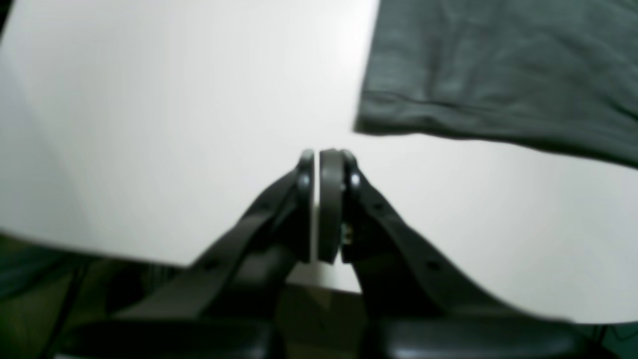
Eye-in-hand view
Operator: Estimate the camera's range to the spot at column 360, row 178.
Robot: The spot at column 360, row 178 sits about 101 mm away.
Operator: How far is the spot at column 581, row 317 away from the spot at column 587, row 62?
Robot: Around 128 mm.
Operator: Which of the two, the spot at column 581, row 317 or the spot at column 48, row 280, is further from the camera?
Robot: My answer is the spot at column 48, row 280.
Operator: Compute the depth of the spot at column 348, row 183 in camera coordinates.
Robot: Roughly 99 mm.
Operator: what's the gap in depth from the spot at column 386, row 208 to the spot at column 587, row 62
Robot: 43 mm more distance.
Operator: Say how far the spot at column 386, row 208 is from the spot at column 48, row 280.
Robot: It comes to 653 mm.
